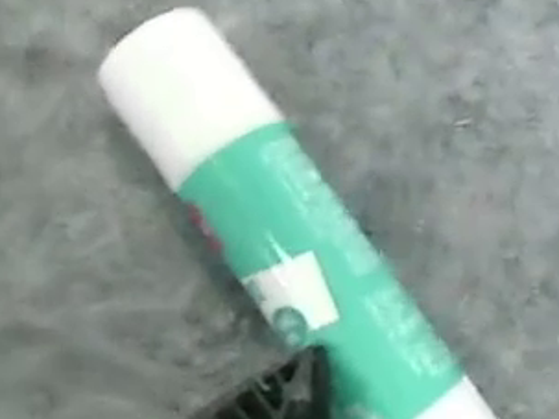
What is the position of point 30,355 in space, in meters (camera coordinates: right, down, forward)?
(-0.039, 0.023, 0.137)

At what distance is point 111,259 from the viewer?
141mm

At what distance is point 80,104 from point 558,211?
0.09 metres

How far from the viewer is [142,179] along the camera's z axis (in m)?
0.14

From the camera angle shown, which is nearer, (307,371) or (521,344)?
(307,371)

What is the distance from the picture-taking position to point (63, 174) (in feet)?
0.48

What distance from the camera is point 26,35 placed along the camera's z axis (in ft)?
0.50

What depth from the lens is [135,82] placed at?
0.435 feet

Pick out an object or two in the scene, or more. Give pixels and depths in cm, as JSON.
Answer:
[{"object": "glue stick", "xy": [297, 244], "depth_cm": 12.4}]

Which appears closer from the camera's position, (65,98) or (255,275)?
(255,275)

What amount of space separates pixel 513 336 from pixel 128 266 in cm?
6.6

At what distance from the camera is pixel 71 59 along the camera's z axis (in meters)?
0.15

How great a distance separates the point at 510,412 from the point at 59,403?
73 millimetres

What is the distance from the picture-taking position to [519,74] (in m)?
0.15

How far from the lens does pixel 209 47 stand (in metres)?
0.13

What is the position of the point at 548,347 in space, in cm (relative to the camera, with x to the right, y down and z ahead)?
(4.6, 2.4, 13.9)

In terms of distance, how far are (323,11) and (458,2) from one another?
2.6 centimetres
